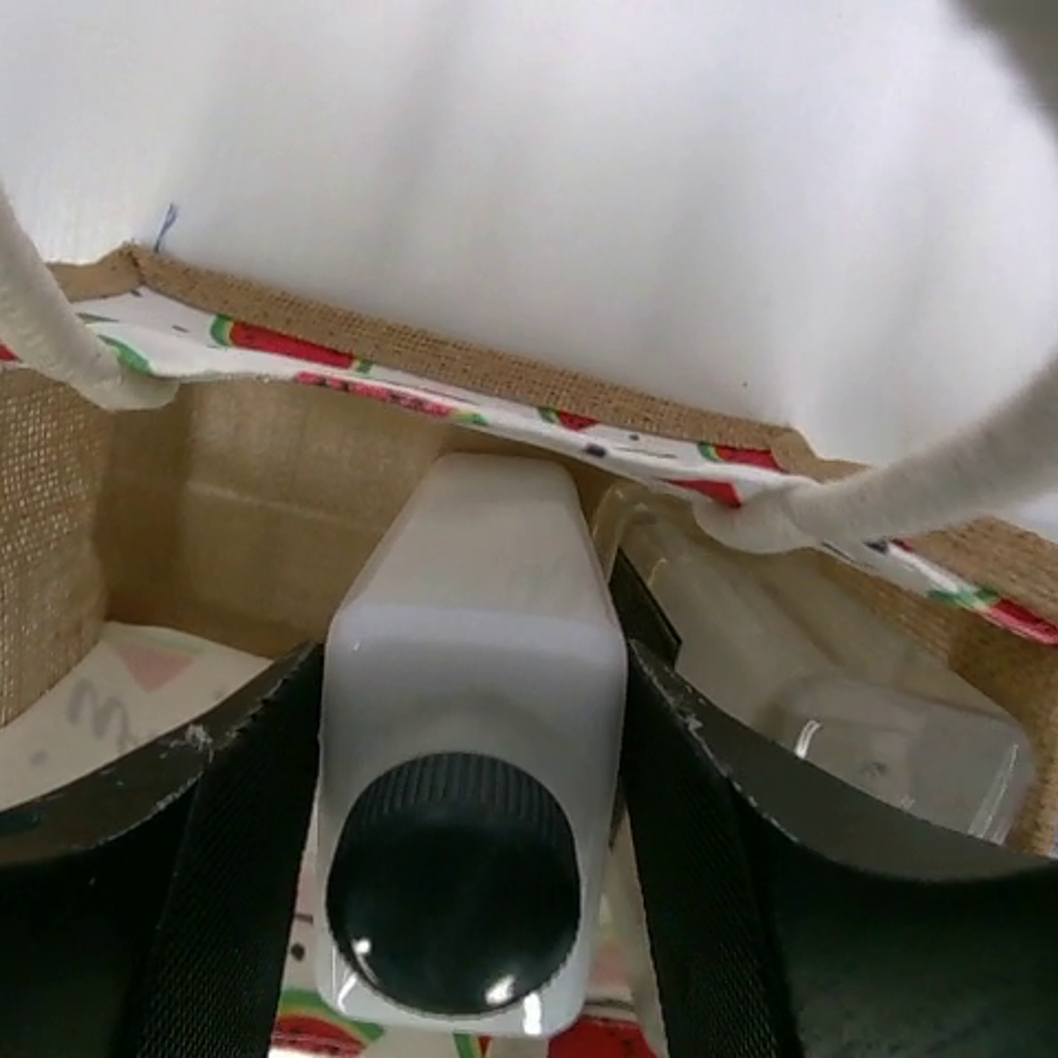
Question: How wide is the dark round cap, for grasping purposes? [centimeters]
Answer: 3.2

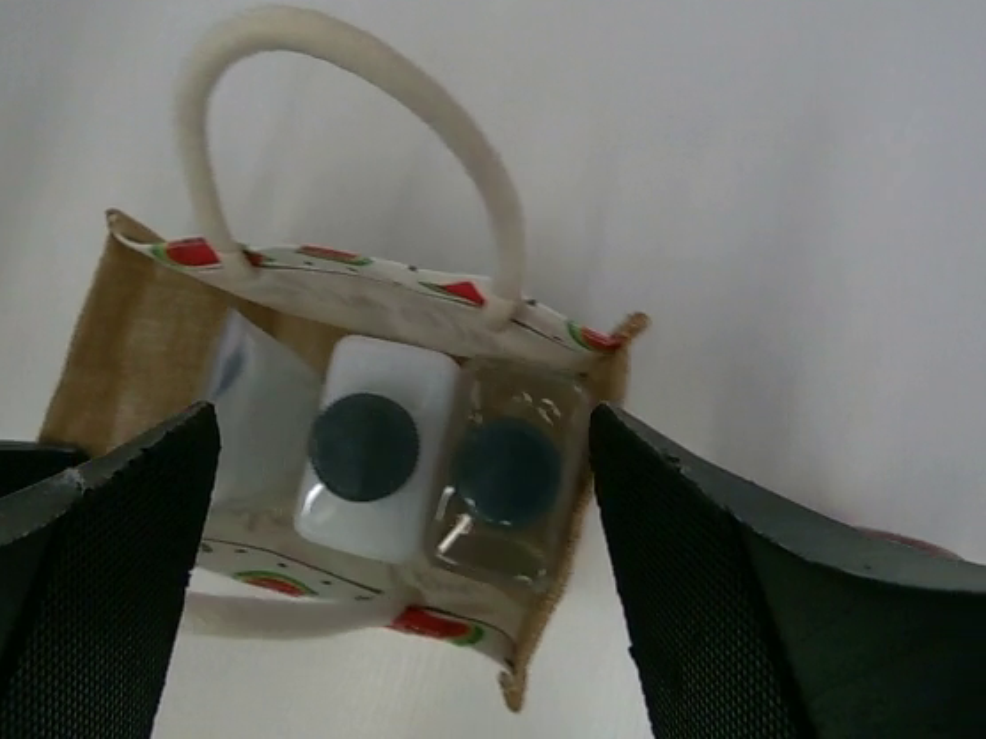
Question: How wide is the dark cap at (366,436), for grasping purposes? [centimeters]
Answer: 3.6

